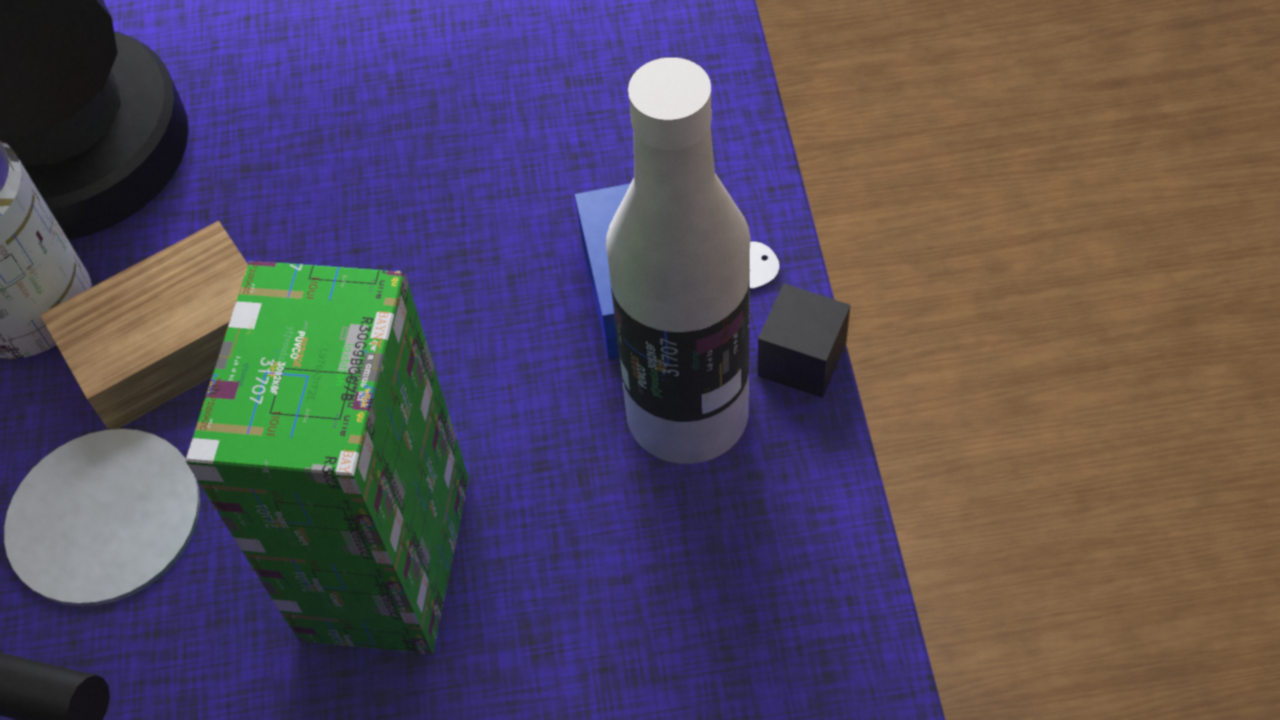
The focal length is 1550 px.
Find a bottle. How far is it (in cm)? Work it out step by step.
Location: (680, 275)
Edge pixels: (608, 260), (749, 260)
Size in the image = 749 - 608 = 141 px
Real size ≈ 5.8 cm
Distance = focal length · real size / size in the image = 1550 · 5.8 / 141 = 63.8 cm
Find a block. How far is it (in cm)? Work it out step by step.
Location: (151, 326)
Edge pixels: (131, 267), (196, 384)
Size in the image = √((196 - 131)² + (384 - 267)²) = 134 px
Real size ≈ 6.8 cm
Distance = focal length · real size / size in the image = 1550 · 6.8 / 134 = 78.7 cm
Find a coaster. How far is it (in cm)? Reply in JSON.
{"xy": [102, 517], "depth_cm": 74.0}
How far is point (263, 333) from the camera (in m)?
0.59
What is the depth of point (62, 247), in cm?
77.4
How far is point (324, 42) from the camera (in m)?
0.91
